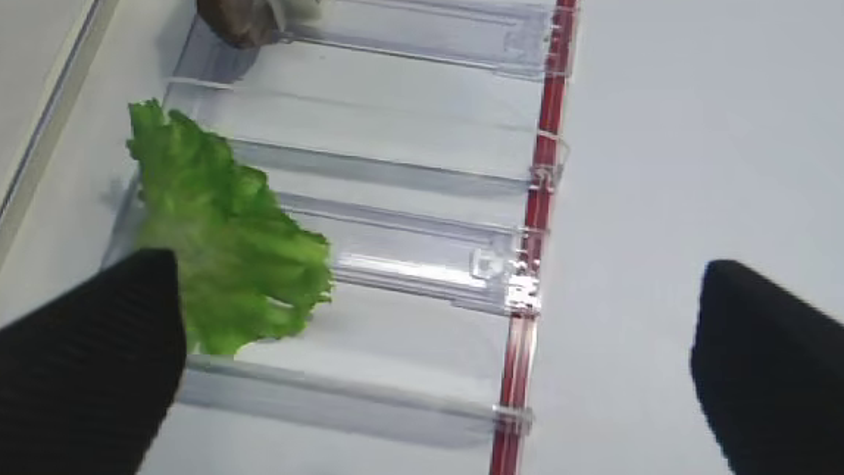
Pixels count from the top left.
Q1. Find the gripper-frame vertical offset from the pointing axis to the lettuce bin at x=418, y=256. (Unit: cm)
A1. down: 9.6

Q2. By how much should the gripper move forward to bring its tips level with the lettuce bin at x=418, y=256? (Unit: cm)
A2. 17.4

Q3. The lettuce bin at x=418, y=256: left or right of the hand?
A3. left

